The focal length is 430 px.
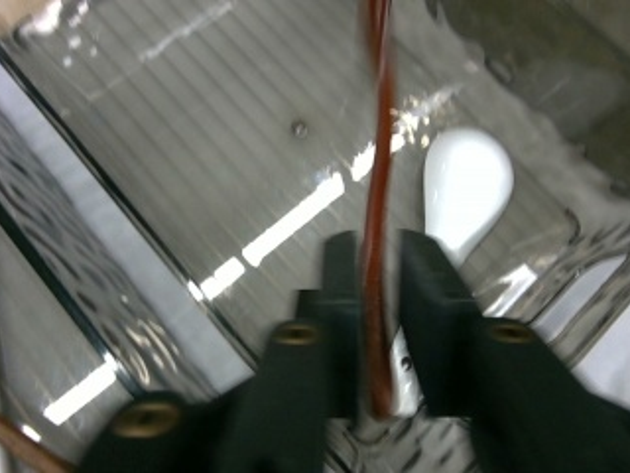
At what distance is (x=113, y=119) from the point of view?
0.669 ft

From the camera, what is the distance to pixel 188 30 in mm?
217

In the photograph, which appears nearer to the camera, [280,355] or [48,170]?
[280,355]

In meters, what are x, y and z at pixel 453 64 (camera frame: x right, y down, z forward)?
(0.071, -0.088, 0.214)

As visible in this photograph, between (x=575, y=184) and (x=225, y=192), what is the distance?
17.1cm

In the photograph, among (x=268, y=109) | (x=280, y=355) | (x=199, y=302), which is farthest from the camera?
(x=268, y=109)

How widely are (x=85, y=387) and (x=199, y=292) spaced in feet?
0.19

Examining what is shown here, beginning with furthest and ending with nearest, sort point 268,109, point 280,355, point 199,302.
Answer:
1. point 268,109
2. point 199,302
3. point 280,355

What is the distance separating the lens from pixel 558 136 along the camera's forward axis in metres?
0.20

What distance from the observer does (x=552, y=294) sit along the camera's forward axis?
0.19 meters

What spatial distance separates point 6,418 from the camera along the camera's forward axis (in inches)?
6.83

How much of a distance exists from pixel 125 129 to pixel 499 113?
0.594 ft

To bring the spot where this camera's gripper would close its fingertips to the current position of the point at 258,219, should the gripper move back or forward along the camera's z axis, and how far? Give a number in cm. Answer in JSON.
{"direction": "forward", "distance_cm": 8.2}

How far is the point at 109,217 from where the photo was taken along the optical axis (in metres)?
0.19

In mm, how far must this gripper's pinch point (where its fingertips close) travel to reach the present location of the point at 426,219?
84

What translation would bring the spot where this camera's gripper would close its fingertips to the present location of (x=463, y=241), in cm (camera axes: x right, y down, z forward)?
(4.7, -0.6, 6.8)

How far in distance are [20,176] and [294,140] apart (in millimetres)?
108

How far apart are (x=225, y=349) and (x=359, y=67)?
0.492ft

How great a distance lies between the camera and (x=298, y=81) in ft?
0.70

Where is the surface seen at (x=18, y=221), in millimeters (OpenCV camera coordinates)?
(-80, -4, 120)

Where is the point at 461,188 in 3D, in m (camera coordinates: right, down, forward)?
(0.064, -0.021, 0.183)

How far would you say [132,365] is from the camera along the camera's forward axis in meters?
0.12

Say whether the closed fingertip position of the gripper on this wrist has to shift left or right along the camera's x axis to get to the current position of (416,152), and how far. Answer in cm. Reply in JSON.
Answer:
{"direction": "right", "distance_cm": 3.3}

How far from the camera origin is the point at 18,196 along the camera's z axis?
0.455 ft

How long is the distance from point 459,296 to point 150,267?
0.15m

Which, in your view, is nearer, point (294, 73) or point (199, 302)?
point (199, 302)

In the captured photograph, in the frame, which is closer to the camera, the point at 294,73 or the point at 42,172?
the point at 42,172
